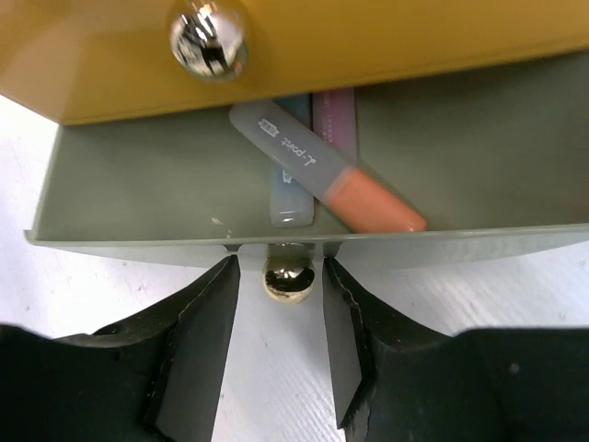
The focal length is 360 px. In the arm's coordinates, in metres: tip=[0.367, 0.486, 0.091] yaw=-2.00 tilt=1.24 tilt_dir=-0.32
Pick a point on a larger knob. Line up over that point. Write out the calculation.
Larger knob: pixel (207, 34)
Spot straight below the gripper: (279, 266)
Offset right in the image ≈ 0.009 m (measured in the arm's xy plane; from this camera angle, the point appears left of the landing spot)
Offset up in the image ≈ 0.041 m
Image right, in the arm's axes = (cos(yaw), sin(yaw)) = (cos(-2.00), sin(-2.00)) = (-0.416, -0.909)
Image up, in the arm's axes = (-sin(yaw), cos(yaw)) = (0.909, -0.416)
Move = offset right × image right + offset up × image up = 0.009 × (-0.416, -0.909) + 0.041 × (0.909, -0.416) = (0.034, -0.025) m
Goal = tip + move = (0.367, 0.486) + (0.034, -0.025) = (0.401, 0.461) m
Distance to move = √(0.034² + (-0.025)²) = 0.042 m
Lined up to begin with (within 0.02 m)? 0.042 ≥ 0.02, so no
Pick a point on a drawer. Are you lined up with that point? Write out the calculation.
Drawer: pixel (83, 60)
Spot straight below the gripper: (279, 266)
Offset right in the image ≈ -0.046 m
Offset up in the image ≈ 0.058 m
Image right, in the arm's axes = (cos(yaw), sin(yaw)) = (cos(-2.00), sin(-2.00)) = (-0.416, -0.909)
Image up, in the arm's axes = (-sin(yaw), cos(yaw)) = (0.909, -0.416)
Move = offset right × image right + offset up × image up = -0.046 × (-0.416, -0.909) + 0.058 × (0.909, -0.416) = (0.072, 0.018) m
Goal = tip + move = (0.367, 0.486) + (0.072, 0.018) = (0.439, 0.504) m
Distance to move = √(0.072² + 0.018²) = 0.074 m
Lined up (within 0.02 m)? 0.074 ≥ 0.02, so no
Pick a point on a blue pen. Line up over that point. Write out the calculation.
Blue pen: pixel (291, 202)
Spot straight below the gripper: (279, 266)
Offset right in the image ≈ -0.006 m (measured in the arm's xy plane; from this camera angle, the point appears right of the landing spot)
Offset up in the image ≈ 0.041 m
Image right, in the arm's axes = (cos(yaw), sin(yaw)) = (cos(-2.00), sin(-2.00)) = (-0.416, -0.909)
Image up, in the arm's axes = (-sin(yaw), cos(yaw)) = (0.909, -0.416)
Move = offset right × image right + offset up × image up = -0.006 × (-0.416, -0.909) + 0.041 × (0.909, -0.416) = (0.040, -0.012) m
Goal = tip + move = (0.367, 0.486) + (0.040, -0.012) = (0.407, 0.474) m
Distance to move = √(0.040² + (-0.012)²) = 0.042 m
Lined up to begin with (within 0.02 m)? 0.042 ≥ 0.02, so no
